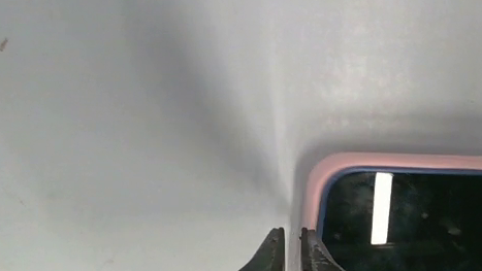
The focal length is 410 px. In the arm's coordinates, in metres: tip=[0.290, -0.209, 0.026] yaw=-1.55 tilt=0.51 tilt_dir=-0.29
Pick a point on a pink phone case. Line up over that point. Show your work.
Pink phone case: pixel (336, 163)
Spot straight below the gripper: (283, 218)
Error right in the image ≈ 0.018 m
Error up in the image ≈ 0.027 m
Image right, in the arm's axes = (cos(yaw), sin(yaw)) = (cos(-1.55), sin(-1.55)) = (0.021, -1.000)
Image up, in the arm's axes = (-sin(yaw), cos(yaw)) = (1.000, 0.021)
Move = error right × image right + error up × image up = 0.018 × (0.021, -1.000) + 0.027 × (1.000, 0.021) = (0.027, -0.017) m
Target = tip + move = (0.290, -0.209) + (0.027, -0.017) = (0.317, -0.226) m
Distance to move = √(0.027² + (-0.017)²) = 0.032 m
Lined up before moving (within 0.02 m)? 0.032 ≥ 0.02, so no
